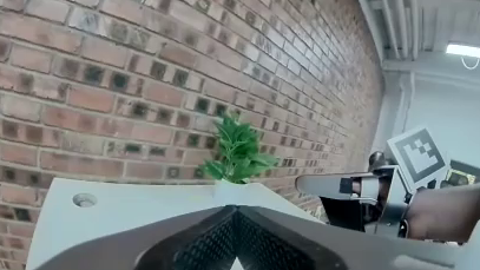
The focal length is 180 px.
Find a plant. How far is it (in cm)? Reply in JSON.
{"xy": [240, 159], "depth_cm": 53.0}
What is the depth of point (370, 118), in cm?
217.4
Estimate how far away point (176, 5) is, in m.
0.442
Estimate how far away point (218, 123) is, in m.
0.627
